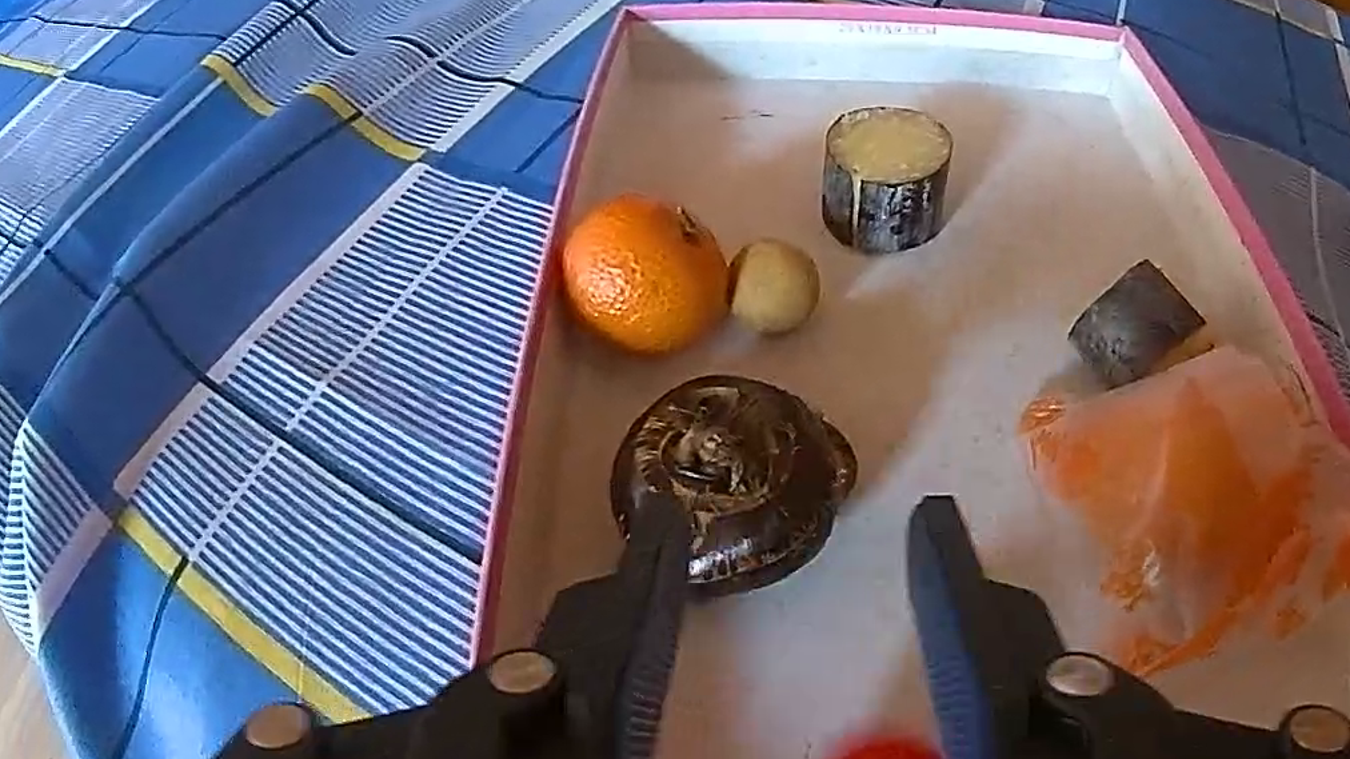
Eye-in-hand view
(1) To move the orange plastic bag at <1201, 492> away from the middle of the image, do I slide it right or left?
Solution: right
(2) To slide the pink-rimmed tray at <1046, 162> to the horizontal centre of the photo, which way should it move, right or left?
Solution: left
(3) Bucketing x into two bins where bin 0 is the right half, which does the part of the pink-rimmed tray at <1046, 162> fall in, column 1 or column 0?
Solution: column 0
(4) What sign is the orange plastic bag at <1201, 492>'s horizontal offset from centre if rightward counts as positive, positive or negative?
Solution: positive
